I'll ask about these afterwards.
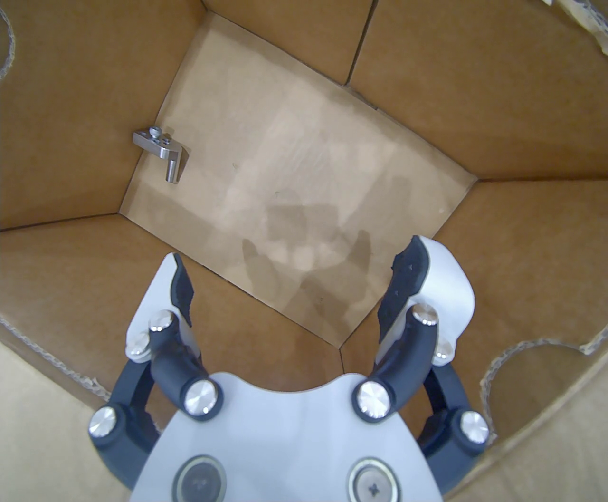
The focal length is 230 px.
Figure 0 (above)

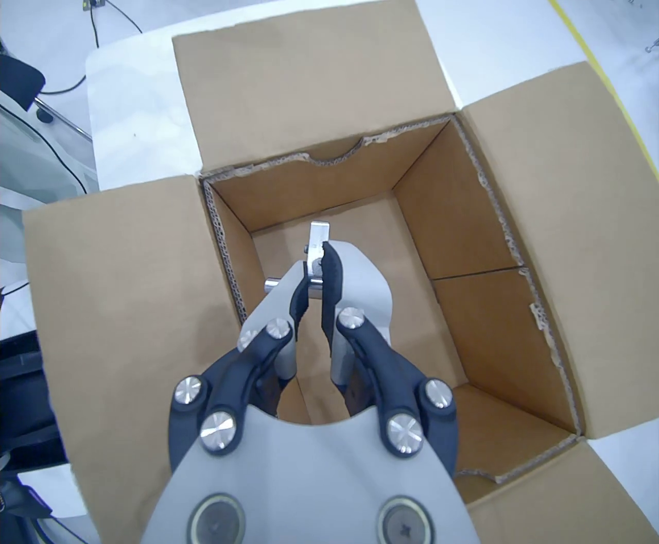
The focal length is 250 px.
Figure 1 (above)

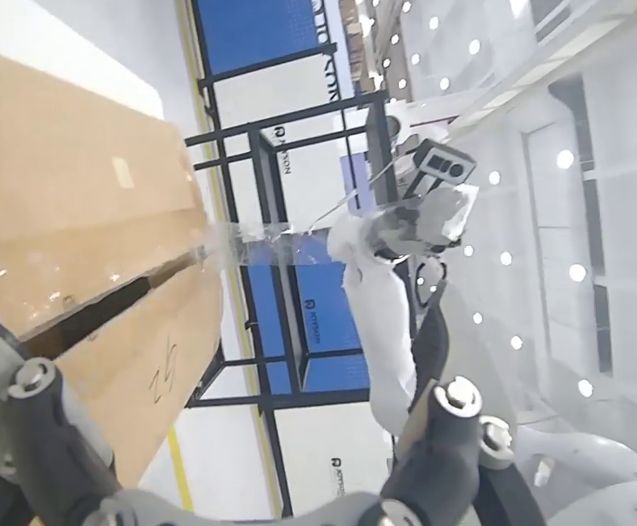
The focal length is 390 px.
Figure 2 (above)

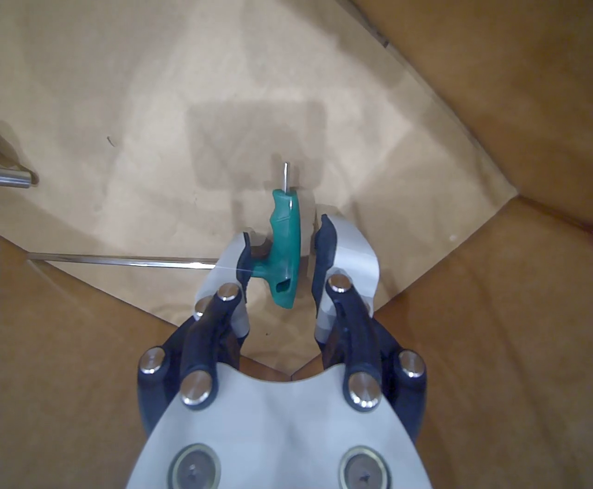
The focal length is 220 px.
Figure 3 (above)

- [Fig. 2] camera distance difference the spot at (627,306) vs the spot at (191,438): 2439 mm
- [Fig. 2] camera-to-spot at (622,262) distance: 4464 mm
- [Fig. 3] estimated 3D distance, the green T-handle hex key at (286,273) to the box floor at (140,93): 112 mm
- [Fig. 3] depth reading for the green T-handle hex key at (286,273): 117 mm
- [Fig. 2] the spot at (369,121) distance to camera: 1123 mm
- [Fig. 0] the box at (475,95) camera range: 117 mm
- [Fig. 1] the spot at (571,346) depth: 178 mm
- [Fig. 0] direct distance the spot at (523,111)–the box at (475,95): 26 mm
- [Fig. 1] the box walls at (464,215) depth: 238 mm
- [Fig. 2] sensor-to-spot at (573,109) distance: 4534 mm
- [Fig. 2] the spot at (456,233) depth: 408 mm
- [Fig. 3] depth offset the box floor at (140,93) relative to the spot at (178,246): -39 mm
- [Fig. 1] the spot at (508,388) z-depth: 257 mm
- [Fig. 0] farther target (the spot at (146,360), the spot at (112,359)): the spot at (112,359)
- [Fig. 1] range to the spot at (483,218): 216 mm
